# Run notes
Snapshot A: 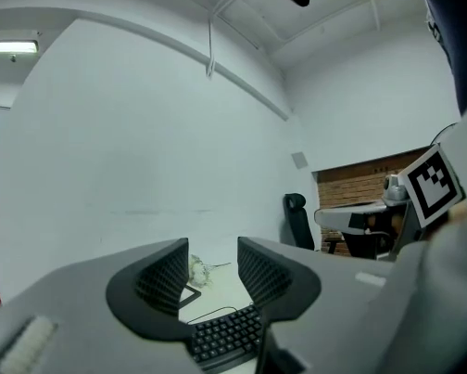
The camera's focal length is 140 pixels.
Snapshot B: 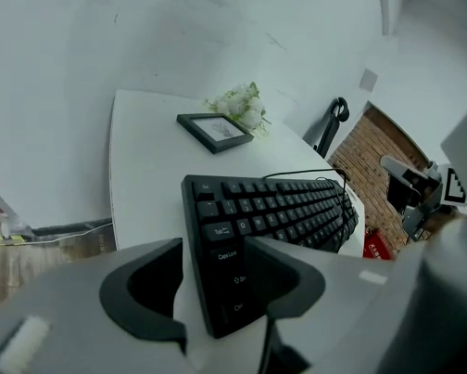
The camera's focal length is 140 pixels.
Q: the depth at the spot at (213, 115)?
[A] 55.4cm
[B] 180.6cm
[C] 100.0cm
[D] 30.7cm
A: [D] 30.7cm
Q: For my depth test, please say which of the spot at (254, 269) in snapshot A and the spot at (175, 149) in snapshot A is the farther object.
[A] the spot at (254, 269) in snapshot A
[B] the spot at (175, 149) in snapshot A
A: [B] the spot at (175, 149) in snapshot A
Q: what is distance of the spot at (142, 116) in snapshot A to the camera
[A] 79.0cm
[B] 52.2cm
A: [B] 52.2cm
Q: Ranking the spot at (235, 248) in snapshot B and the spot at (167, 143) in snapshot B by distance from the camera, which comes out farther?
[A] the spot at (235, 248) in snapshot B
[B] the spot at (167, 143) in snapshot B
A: [B] the spot at (167, 143) in snapshot B
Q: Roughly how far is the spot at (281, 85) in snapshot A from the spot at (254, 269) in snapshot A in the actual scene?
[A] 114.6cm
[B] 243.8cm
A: [B] 243.8cm
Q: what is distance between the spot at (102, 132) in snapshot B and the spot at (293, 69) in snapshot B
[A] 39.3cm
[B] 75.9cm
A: [B] 75.9cm
